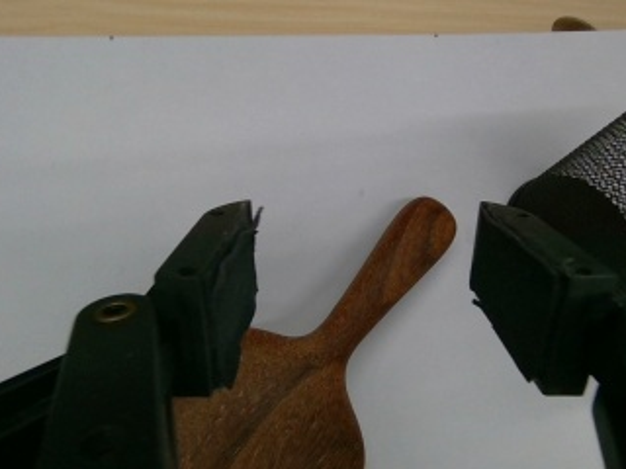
Which is closer: point (x=4, y=403), the handle at pixel (x=382, y=264)? Answer: Point (x=4, y=403) is closer to the camera.
What's the depth of point (x=188, y=169) in this frame? Answer: Maybe 21.9 cm.
Check whether point (x=327, y=94) lies at a greater depth than point (x=280, y=339). Return a boolean. Answer: True
Find the distance between point (x=415, y=143) and the camera. Answer: 24.6 cm from the camera.
i need the depth for point (x=218, y=262) Answer: It's roughly 8.1 cm from the lens.
What's the z-distance of point (x=135, y=243) from the camera? Answer: It's 20.2 cm away.
